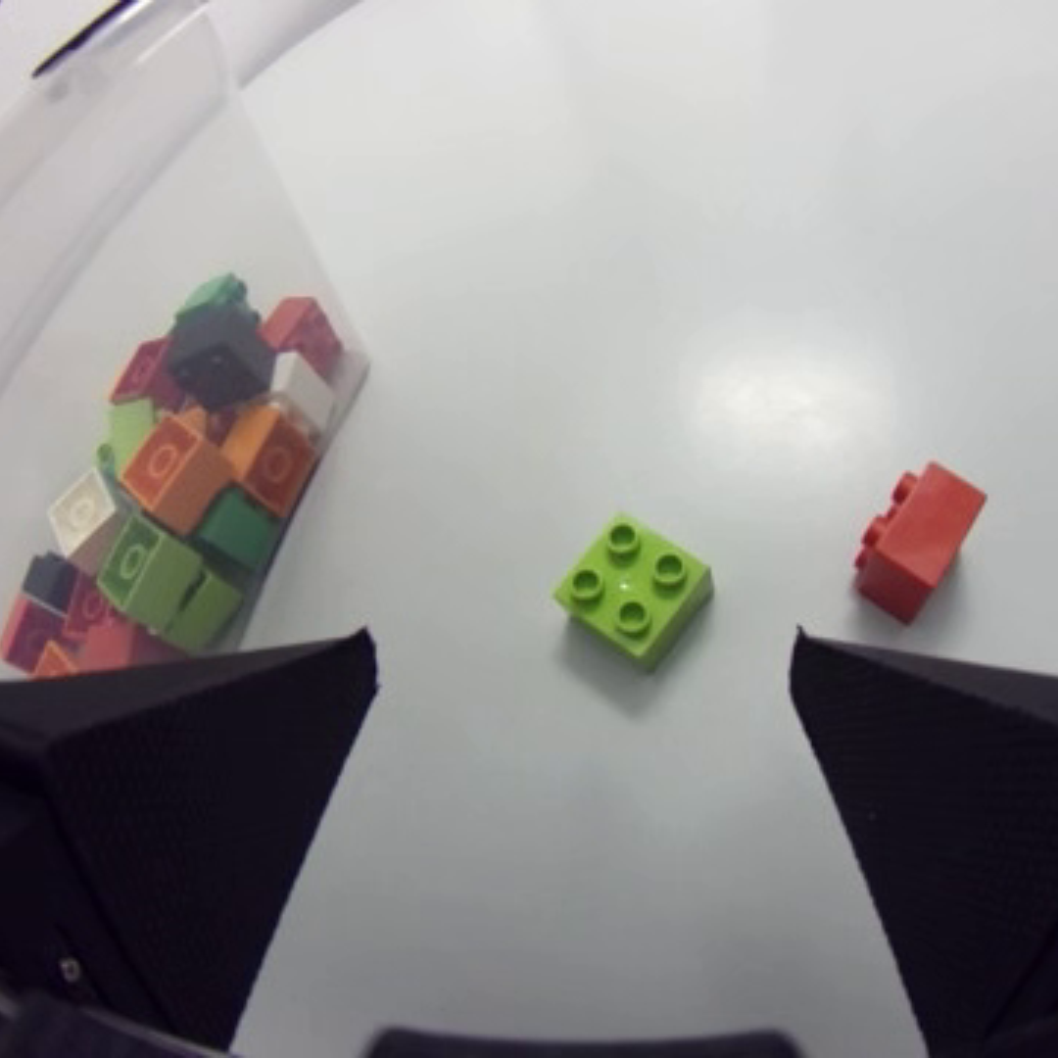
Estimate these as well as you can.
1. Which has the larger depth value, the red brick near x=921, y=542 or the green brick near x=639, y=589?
The green brick.
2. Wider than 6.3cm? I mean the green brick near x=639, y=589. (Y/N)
N.
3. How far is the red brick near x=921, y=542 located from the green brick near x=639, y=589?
Roughly 3.0in.
